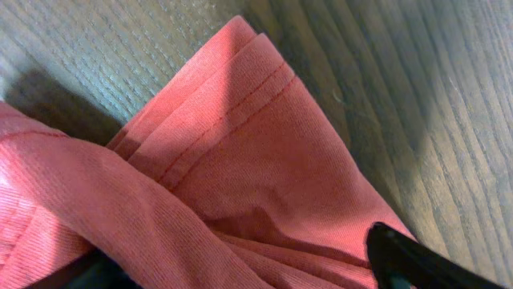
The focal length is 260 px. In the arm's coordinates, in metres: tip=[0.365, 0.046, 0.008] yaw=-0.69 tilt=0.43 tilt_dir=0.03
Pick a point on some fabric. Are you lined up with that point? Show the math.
Fabric: at (225, 200)
Where the gripper would land: (244, 219)
Offset right in the picture ≈ -0.008 m
Offset up in the picture ≈ 0.009 m
Picture right, in the arm's axes = (cos(yaw), sin(yaw)) = (cos(-0.69), sin(-0.69)) = (0.771, -0.637)
Picture up, in the arm's axes = (-sin(yaw), cos(yaw)) = (0.637, 0.771)
Move = offset right × picture right + offset up × picture up = -0.008 × (0.771, -0.637) + 0.009 × (0.637, 0.771) = (0.000, 0.012) m
New position = tip + move = (0.365, 0.046) + (0.000, 0.012) = (0.365, 0.058) m
Distance to move = √(0.000² + 0.012²) = 0.012 m
Lined up (within 0.02 m)? 0.012 < 0.02, so yes
